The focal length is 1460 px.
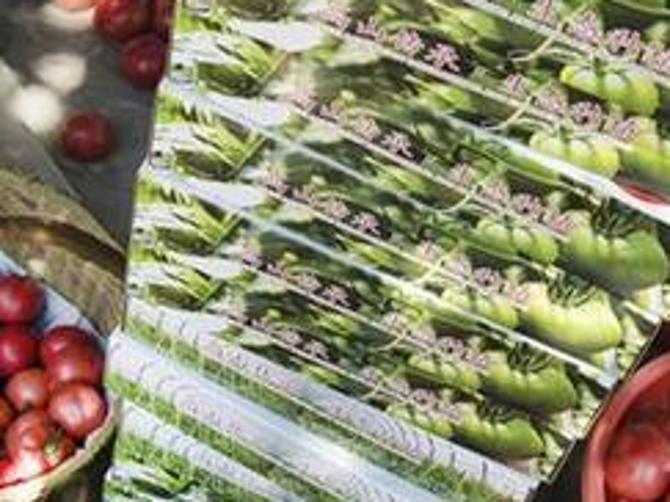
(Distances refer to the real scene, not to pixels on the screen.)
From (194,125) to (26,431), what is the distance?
109 cm

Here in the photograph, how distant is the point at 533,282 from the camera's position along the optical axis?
2.22m

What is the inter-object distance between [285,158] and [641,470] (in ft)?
3.55

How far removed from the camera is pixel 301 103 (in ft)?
7.01

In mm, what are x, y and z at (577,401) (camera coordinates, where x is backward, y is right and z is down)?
(-2384, 400, 247)

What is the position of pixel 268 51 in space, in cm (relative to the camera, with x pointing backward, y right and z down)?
(-210, -9, -28)

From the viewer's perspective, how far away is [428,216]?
220cm

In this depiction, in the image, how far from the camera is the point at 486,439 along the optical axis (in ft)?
8.28

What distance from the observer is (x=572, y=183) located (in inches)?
82.1

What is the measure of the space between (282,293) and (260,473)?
53 centimetres

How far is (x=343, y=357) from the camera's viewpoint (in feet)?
8.24

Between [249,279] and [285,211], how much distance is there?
191mm

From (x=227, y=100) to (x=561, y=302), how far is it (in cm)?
59

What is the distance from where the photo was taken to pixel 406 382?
250 cm

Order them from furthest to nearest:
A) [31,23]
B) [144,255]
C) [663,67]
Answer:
[31,23] > [144,255] > [663,67]

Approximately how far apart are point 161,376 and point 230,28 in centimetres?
85

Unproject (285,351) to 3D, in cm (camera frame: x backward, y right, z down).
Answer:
(-256, -9, 18)

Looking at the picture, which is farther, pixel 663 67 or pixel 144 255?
pixel 144 255

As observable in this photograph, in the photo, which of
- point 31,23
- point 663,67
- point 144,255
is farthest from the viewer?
point 31,23

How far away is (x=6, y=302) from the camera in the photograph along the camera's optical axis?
3.25 m

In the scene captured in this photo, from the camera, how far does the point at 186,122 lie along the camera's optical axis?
222 cm

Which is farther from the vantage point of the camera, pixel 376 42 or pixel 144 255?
pixel 144 255
